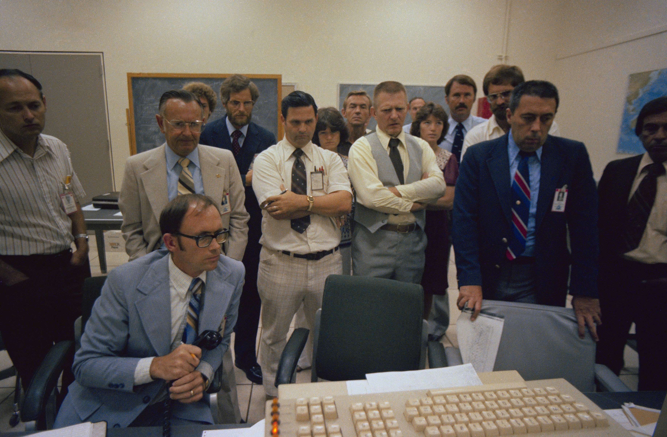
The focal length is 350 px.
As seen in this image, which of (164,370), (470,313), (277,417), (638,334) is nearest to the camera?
(277,417)

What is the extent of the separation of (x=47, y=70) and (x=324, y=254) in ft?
17.5

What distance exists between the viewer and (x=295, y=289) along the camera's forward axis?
75.8 inches

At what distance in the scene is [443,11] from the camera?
5.02m

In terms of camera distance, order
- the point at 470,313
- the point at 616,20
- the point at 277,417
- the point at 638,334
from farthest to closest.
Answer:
the point at 616,20 → the point at 638,334 → the point at 470,313 → the point at 277,417

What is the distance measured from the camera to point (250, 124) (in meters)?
2.46

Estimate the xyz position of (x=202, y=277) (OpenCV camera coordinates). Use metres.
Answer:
(-0.50, 0.23, 1.36)

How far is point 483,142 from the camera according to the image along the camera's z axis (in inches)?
67.4

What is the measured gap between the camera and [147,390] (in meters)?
1.20

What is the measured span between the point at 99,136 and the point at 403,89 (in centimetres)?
489

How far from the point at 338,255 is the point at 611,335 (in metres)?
1.57

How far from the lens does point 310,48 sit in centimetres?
499

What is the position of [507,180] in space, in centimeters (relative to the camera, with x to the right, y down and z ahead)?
(78, -17, 159)

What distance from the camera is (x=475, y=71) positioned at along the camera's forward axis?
5211 millimetres

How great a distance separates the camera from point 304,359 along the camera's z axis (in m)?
2.45

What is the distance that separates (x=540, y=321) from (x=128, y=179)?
1.92 m

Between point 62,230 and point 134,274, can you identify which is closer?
point 134,274

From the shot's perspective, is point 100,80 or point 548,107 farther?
point 100,80

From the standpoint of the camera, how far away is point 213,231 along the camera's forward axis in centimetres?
131

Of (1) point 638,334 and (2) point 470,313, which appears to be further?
(1) point 638,334

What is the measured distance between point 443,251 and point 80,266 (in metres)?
2.24

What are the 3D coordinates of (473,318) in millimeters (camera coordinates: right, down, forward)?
(560, 399, 1413)

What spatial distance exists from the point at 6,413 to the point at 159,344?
5.57 feet
